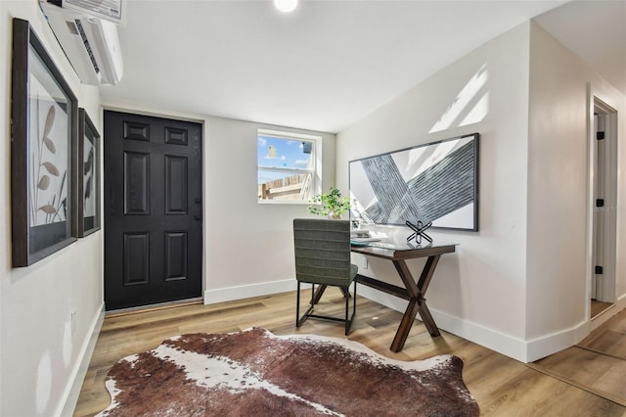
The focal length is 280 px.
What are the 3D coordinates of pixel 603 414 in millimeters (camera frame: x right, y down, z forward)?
(1491, 1055, 1430)

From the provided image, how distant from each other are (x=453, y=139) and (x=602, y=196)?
186 cm

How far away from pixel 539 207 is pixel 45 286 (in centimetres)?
282

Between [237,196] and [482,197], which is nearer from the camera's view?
[482,197]

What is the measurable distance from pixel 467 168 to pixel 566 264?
1.03 meters

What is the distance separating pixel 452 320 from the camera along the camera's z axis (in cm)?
235

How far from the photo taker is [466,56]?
7.41ft

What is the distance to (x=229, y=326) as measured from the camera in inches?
98.8

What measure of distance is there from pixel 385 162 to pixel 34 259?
2.78m

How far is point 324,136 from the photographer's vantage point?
3.89m

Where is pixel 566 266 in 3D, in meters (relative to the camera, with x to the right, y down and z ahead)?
(1.94, 0.44, 2.13)

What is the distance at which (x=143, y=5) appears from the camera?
1608mm

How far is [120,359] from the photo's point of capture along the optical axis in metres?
1.96

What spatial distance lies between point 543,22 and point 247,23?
6.49ft

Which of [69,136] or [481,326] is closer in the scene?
[69,136]

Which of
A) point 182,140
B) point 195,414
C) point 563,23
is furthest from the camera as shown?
point 182,140

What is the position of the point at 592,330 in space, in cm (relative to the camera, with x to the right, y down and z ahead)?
(243, 106, 243)

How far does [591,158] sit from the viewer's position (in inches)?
89.3

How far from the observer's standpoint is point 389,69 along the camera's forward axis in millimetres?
2416

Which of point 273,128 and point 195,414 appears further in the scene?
point 273,128

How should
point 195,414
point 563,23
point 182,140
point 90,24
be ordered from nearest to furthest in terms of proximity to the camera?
point 90,24 < point 195,414 < point 563,23 < point 182,140

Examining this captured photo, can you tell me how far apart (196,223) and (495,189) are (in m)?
2.91

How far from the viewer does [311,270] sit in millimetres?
2486
